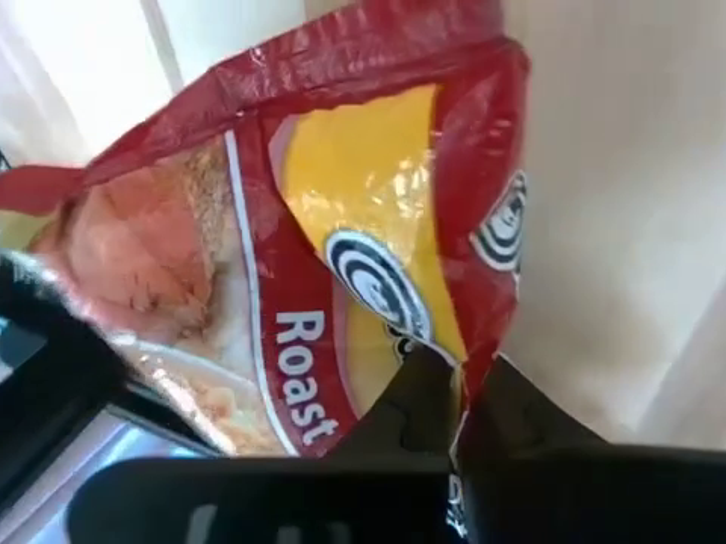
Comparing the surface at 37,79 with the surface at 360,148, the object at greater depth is the surface at 37,79.
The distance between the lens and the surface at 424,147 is 2.7 inches.
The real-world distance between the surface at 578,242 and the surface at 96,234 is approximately 3.8 inches.
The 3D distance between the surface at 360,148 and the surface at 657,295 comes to 2.8 inches.
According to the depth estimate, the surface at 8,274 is 8.6 inches from the camera.
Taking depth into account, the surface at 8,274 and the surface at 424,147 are 8.7 inches apart.
